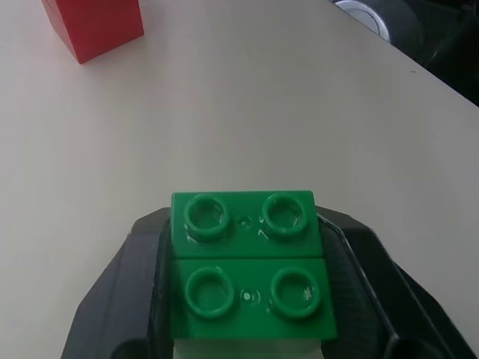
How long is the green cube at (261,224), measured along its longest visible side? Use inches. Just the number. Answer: 1.2
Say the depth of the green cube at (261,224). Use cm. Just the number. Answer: 8.3
